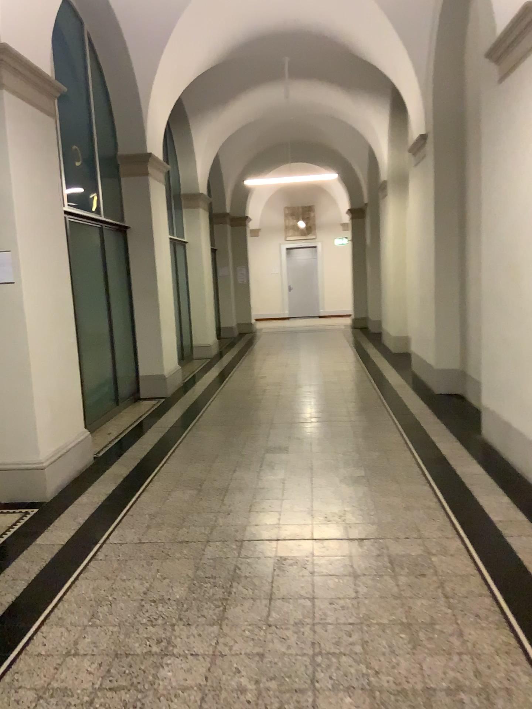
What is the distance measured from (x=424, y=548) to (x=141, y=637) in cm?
151

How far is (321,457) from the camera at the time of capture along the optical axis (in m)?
4.72

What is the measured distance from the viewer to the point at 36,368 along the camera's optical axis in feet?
13.6

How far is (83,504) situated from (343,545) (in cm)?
186

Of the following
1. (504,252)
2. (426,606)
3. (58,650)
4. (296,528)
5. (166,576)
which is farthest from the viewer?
(504,252)

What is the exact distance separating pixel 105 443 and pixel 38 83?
2.79m

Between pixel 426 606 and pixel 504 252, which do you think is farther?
pixel 504 252

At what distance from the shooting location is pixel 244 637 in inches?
96.4

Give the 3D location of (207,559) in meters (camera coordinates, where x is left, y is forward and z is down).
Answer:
(0.30, 3.14, 1.13)

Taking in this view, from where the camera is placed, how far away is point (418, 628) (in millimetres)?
2441

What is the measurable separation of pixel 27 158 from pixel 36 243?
58cm

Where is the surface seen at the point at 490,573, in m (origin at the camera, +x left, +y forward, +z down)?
(-1.08, 2.83, 1.09)

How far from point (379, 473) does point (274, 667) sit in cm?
220

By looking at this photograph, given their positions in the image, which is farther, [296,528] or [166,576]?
[296,528]

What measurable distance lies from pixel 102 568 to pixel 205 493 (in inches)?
42.9

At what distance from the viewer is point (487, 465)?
14.0 feet

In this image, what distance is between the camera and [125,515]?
378 centimetres

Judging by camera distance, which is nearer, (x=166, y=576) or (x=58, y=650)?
(x=58, y=650)

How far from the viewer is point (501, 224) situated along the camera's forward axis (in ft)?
14.3

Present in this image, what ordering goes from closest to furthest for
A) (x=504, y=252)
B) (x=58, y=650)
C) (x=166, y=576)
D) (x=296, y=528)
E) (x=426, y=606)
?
1. (x=58, y=650)
2. (x=426, y=606)
3. (x=166, y=576)
4. (x=296, y=528)
5. (x=504, y=252)

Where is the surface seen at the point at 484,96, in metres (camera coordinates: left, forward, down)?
(-1.82, 4.89, -2.07)

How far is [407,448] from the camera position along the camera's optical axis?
4777 millimetres

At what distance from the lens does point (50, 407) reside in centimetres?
438
